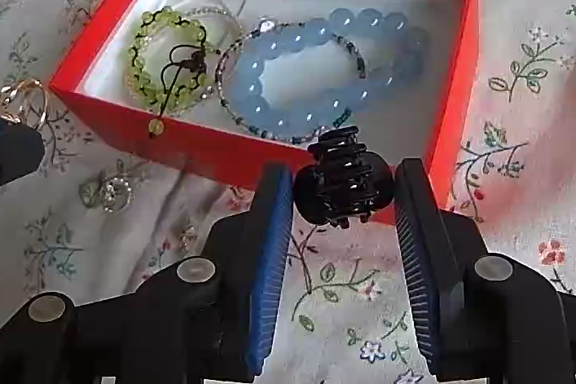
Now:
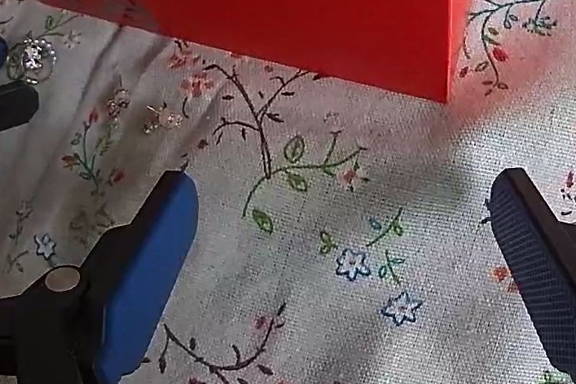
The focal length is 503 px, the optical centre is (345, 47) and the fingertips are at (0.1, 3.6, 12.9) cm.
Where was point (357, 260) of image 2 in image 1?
[375, 348]
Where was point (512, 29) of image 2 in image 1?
[489, 174]
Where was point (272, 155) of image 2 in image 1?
[311, 277]
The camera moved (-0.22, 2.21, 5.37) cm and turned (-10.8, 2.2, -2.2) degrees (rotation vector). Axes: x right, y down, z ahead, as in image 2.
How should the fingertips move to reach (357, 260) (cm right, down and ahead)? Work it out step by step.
Same point in image 1: (375, 348)
Lens distortion: too large to triangulate
Depth by eye: about 12.4 cm
Right of the camera: about 0.3 cm
Down from the camera: about 5.6 cm
Offset = (right, down, depth) - fingertips = (0.3, 5.6, 12.4) - (0.1, 3.6, 12.9) = (0.2, 2.0, -0.5) cm
If I closed now, would that point be between the fingertips? maybe
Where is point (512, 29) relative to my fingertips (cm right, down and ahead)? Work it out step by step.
Same point in image 1: (489, 174)
Lens distortion: too large to triangulate
Depth by eye: about 15.4 cm
Right of the camera: about 5.3 cm
Down from the camera: about -0.6 cm
Offset = (right, down, depth) - fingertips = (5.3, -0.6, 15.4) - (0.1, 3.6, 12.9) = (5.2, -4.2, 2.5) cm
If I closed now, would that point be between the fingertips? no
